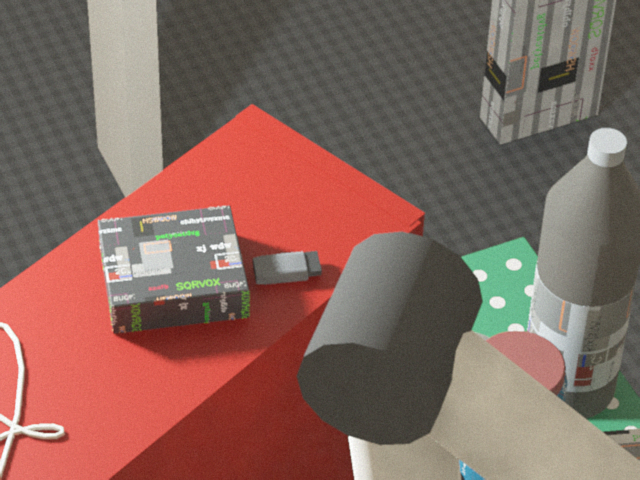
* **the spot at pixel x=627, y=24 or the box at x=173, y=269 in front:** box at x=173, y=269
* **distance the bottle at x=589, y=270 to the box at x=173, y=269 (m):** 0.55
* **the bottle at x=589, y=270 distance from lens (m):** 1.81
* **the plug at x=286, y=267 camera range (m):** 1.39
